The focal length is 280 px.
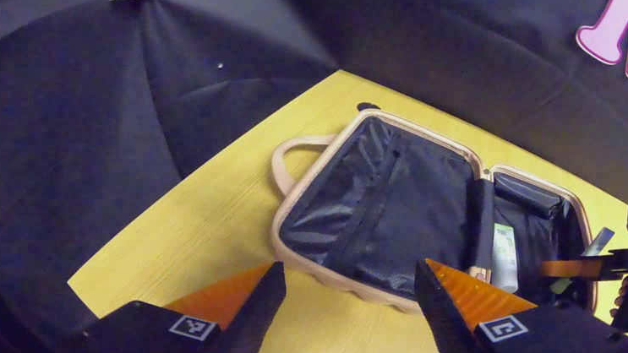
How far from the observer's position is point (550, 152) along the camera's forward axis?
0.454 m

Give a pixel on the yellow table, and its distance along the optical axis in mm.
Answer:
(192, 231), 307 mm

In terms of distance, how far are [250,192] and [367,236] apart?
16.8cm

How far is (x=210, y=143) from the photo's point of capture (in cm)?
65.3

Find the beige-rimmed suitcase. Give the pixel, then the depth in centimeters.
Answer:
[318,172], 34.6 centimeters

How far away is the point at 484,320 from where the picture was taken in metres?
0.072

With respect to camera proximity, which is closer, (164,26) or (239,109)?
(164,26)

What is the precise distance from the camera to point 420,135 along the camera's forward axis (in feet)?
1.344

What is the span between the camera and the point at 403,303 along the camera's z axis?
24.8 centimetres

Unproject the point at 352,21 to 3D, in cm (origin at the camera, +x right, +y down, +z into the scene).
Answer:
(6.7, -34.5, 44.8)

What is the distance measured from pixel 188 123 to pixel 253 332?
60.2 cm

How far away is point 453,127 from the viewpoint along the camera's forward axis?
0.533 m

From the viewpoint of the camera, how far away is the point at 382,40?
1.507ft

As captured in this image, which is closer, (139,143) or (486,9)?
(486,9)

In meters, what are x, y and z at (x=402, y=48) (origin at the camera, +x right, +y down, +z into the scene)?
(0.169, -0.283, 0.452)

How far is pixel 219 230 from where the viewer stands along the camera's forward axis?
0.316 m

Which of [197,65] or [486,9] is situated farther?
[197,65]

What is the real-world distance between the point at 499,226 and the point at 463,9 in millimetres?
402

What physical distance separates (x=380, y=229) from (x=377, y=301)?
0.326ft

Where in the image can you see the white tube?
[505,257]
